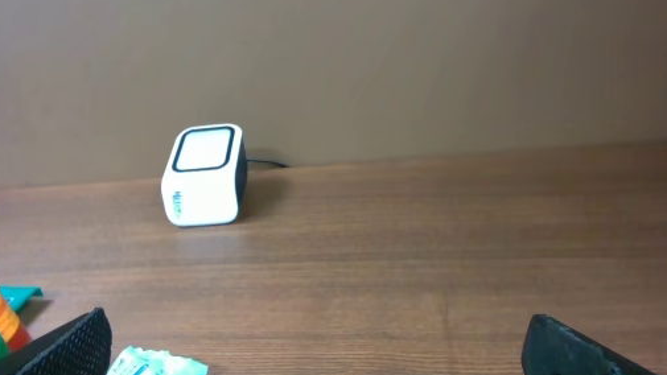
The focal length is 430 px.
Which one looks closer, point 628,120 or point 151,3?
point 151,3

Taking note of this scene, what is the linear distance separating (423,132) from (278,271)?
30.2 cm

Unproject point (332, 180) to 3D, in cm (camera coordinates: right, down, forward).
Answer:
(-0.2, -1.0, 58.3)

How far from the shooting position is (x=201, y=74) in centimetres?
57.7

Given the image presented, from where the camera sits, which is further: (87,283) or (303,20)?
(303,20)

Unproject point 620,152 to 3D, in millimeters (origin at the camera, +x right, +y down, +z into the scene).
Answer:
(375, -46, 570)

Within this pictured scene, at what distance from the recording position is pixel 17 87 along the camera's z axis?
0.60 metres

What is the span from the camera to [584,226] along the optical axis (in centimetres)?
43.6

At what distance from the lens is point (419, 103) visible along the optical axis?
58.3 centimetres

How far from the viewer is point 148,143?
63.0 centimetres

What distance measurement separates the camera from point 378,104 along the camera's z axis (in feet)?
1.93

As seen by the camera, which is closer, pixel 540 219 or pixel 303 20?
pixel 540 219

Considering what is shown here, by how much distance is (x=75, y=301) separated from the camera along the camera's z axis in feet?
1.33

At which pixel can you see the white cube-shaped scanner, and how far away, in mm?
(204, 176), 493 mm

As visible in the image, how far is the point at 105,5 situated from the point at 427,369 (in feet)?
1.85

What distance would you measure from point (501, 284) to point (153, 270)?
0.34 m

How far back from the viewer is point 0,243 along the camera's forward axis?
51.8 cm

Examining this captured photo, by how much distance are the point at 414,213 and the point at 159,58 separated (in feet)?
1.29
